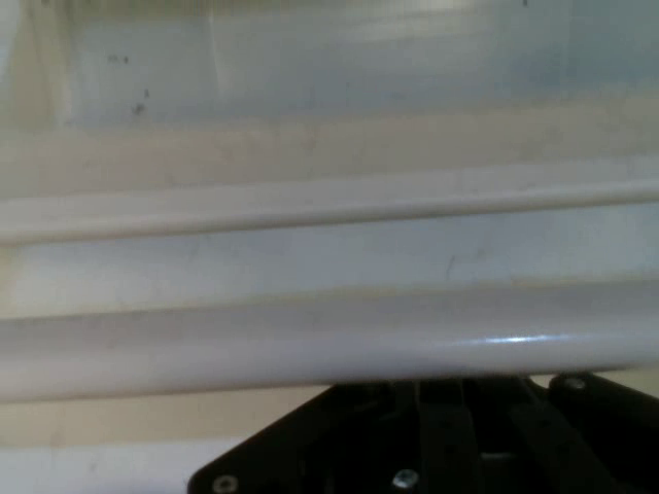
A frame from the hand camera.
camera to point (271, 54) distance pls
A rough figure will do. Point (271, 54) sits about 31 centimeters away.
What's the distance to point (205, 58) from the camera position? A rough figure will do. Point (205, 58) sits about 31 centimeters away.
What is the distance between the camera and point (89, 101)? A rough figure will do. Estimated at 31 centimeters.
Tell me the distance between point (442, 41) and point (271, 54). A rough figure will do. approx 8 centimeters
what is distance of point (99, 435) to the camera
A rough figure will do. Looks like 26 centimeters.
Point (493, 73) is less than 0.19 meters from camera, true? no
